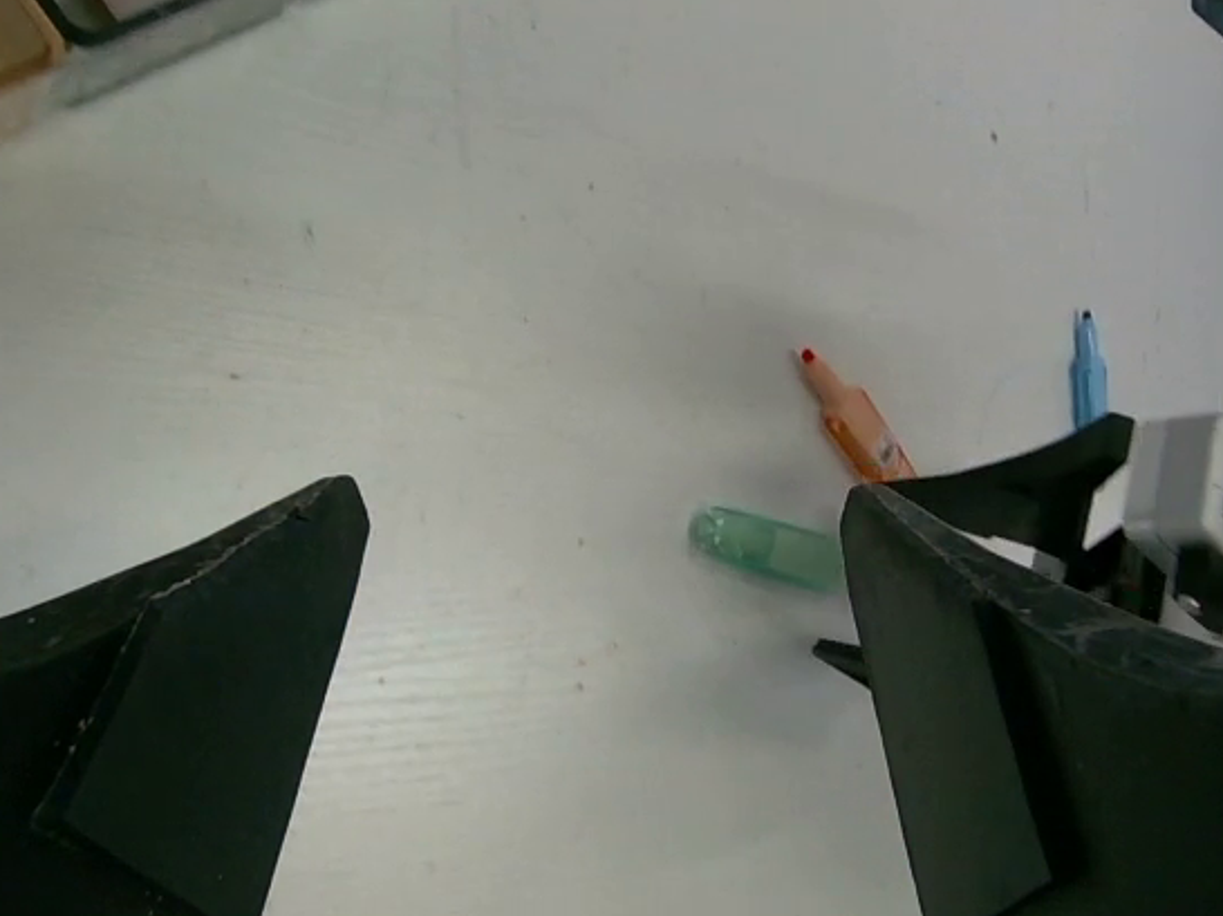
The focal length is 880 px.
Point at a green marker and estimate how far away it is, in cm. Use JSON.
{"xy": [760, 545], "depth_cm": 38.0}
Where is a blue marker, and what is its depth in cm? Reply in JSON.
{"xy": [1087, 370], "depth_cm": 55.7}
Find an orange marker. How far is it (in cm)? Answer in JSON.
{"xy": [854, 422], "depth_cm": 41.5}
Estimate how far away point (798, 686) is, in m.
0.408
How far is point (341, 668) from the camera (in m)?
0.283
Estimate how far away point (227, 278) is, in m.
0.264
